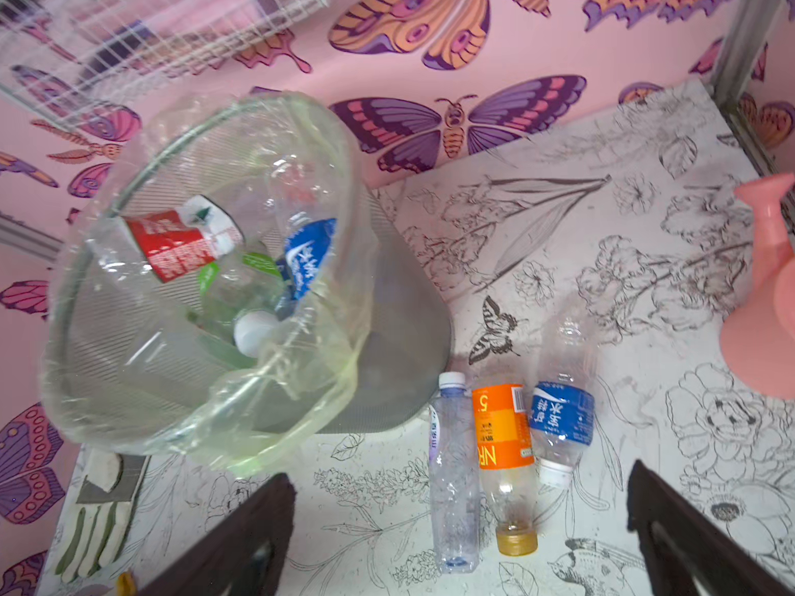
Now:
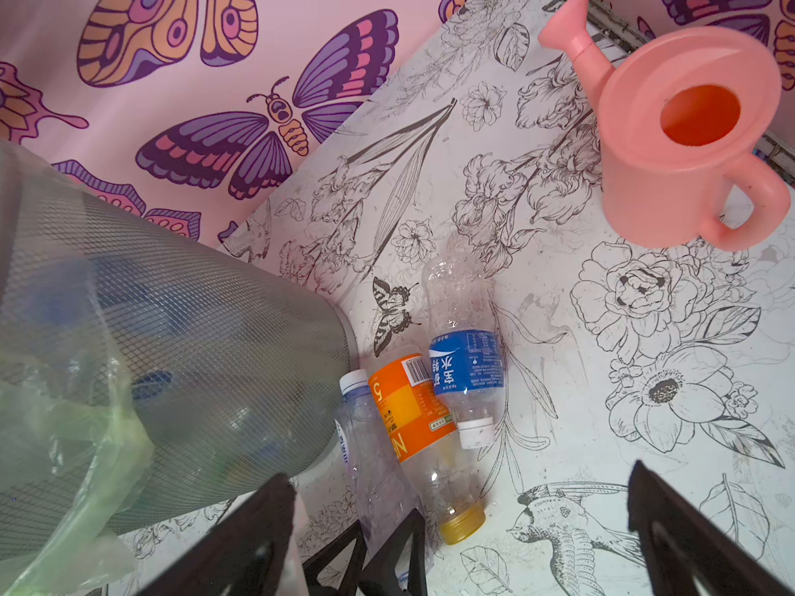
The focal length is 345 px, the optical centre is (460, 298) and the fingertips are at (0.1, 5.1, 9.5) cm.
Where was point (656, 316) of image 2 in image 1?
[738, 447]
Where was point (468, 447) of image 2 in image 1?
[542, 482]
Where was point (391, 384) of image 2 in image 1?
[497, 402]
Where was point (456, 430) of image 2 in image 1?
[538, 464]
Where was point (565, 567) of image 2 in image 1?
out of view
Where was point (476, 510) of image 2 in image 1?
[533, 536]
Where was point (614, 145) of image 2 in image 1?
[781, 312]
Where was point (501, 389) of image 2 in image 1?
[586, 447]
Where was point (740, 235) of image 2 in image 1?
out of view
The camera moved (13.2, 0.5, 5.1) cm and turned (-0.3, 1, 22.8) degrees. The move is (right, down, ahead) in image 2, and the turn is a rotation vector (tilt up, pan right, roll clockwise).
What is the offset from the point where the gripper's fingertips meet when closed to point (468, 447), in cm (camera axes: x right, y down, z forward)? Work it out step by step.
Same point in image 1: (542, 482)
Lens distortion: small
Corrected for the turn = (542, 482) rotated by (0.3, -1, -22.8) degrees = (600, 434)
Shift in x = 600 - 468 = 132 px
Pixels from centre = 600 - 460 = 140 px
Depth = (focal length * move right - pixels from centre * move ahead) / shift = (345 * 13.2 - 140 * 5.1) / 132 = (4554 - 714) / 132 = 3840 / 132 = 29.1 cm
Right of the camera ≈ 0.6 cm
Down from the camera ≈ 11.8 cm
Offset = (right, down, depth) - fingertips = (0.6, 11.8, 29.1) - (0.1, 5.1, 9.5) = (0.5, 6.7, 19.6) cm
If I closed now, would that point be between the fingertips? no
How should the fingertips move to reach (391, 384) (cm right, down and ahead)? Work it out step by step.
Same point in image 1: (497, 402)
Lens distortion: small
Corrected for the turn = (497, 402) rotated by (0.3, -1, -22.8) degrees = (528, 379)
Shift in x = 528 - 391 = 137 px
Pixels from centre = 528 - 460 = 68 px
Depth = (focal length * move right - pixels from centre * move ahead) / shift = (345 * 13.2 - 68 * 5.1) / 137 = (4554 - 346.8) / 137 = 4207.2 / 137 = 30.7 cm
Right of the camera ≈ -6.2 cm
Down from the camera ≈ 7.2 cm
Offset = (right, down, depth) - fingertips = (-6.2, 7.2, 30.7) - (0.1, 5.1, 9.5) = (-6.3, 2.1, 21.2) cm
If I closed now, would that point be between the fingertips? no
